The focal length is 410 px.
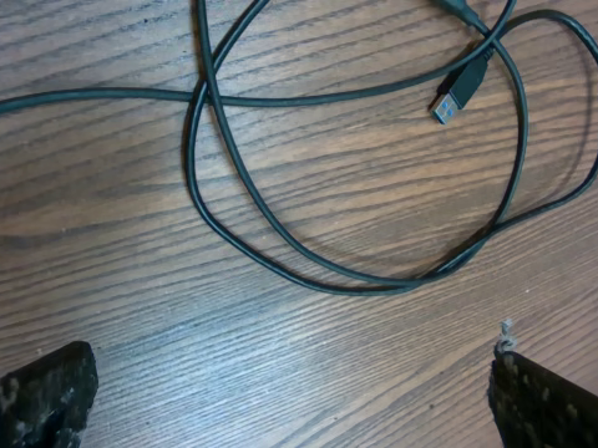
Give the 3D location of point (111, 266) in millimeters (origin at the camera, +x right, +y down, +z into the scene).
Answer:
(-87, 20, 187)

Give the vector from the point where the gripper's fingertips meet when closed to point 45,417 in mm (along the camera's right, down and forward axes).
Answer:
(-48, 3, -18)

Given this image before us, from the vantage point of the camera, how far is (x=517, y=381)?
0.279 feet

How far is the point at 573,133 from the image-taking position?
0.876ft

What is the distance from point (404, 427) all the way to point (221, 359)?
5.79 inches

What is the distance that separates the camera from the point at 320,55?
197mm

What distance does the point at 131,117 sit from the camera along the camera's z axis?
17.5cm

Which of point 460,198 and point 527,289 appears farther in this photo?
point 527,289

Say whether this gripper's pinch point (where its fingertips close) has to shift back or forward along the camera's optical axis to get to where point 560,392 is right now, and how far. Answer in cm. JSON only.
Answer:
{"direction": "back", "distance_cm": 2.2}

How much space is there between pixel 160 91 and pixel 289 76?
0.060m

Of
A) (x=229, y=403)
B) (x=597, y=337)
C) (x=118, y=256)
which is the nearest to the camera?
(x=118, y=256)

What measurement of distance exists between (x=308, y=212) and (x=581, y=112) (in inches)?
7.89

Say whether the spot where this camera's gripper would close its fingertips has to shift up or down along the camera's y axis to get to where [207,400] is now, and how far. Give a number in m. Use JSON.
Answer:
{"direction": "down", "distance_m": 0.062}

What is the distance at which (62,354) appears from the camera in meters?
0.083

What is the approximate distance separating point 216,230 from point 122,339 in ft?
0.229

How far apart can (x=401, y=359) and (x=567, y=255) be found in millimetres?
149

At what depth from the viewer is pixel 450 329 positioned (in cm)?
27.0

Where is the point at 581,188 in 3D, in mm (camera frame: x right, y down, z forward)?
(194, -24, 276)

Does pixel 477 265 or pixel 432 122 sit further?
pixel 477 265

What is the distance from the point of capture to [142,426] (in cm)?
21.1

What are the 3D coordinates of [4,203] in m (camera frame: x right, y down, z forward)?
(-0.122, -0.008, 0.166)

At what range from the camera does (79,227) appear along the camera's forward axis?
0.583 ft

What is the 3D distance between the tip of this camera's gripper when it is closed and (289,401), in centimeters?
16.1

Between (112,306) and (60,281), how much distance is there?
0.025 meters

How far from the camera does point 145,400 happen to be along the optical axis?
0.682 ft

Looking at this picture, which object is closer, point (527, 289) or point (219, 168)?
point (219, 168)

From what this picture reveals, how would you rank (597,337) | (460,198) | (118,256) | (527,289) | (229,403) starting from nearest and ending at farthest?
1. (118,256)
2. (229,403)
3. (460,198)
4. (527,289)
5. (597,337)
